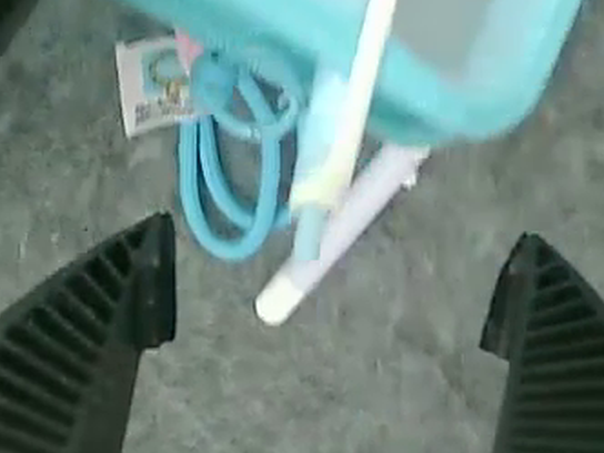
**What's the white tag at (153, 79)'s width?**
21 millimeters

